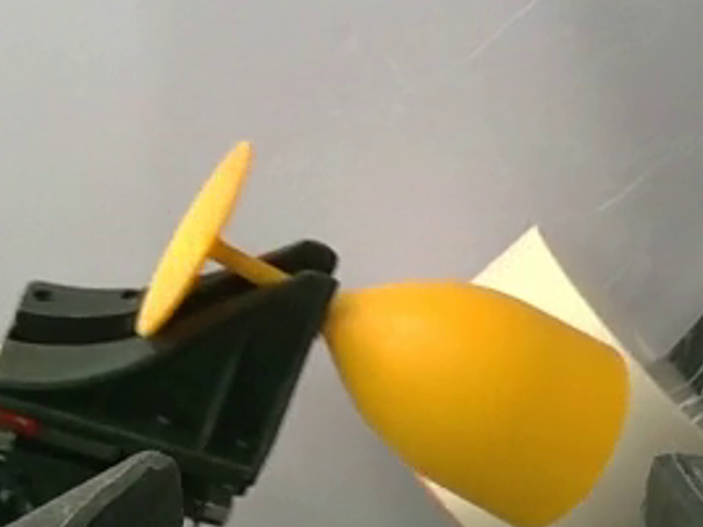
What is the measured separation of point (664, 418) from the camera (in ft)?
2.203

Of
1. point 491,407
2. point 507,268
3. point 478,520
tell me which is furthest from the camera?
point 507,268

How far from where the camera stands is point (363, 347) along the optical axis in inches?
14.45

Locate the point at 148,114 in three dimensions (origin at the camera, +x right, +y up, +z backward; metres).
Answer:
(-0.156, 0.115, -0.841)

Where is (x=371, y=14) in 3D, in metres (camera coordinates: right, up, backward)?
(0.018, 0.200, -0.857)

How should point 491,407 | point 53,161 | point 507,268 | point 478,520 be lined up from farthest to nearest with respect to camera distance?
point 53,161
point 507,268
point 478,520
point 491,407

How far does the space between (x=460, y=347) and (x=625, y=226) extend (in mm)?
633

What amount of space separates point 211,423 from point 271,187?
1.689ft

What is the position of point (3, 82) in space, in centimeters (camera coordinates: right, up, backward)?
(-25.6, 13.3, -81.5)

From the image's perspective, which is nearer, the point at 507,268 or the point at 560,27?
the point at 507,268

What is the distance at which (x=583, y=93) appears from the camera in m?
0.910

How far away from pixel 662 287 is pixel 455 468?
66.3 centimetres

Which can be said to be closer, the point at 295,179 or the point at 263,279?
the point at 263,279

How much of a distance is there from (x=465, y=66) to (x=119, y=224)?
1.027 ft

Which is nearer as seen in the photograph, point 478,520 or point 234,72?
point 478,520

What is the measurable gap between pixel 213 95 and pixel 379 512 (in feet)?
1.342

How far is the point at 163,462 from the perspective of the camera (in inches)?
5.51

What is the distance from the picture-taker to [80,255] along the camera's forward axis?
0.856 m

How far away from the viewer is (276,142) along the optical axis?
86.6cm

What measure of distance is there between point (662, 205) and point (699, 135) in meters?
0.073

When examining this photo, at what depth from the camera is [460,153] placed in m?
0.901

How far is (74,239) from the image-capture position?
0.853 metres

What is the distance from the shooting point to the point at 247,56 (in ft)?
2.773
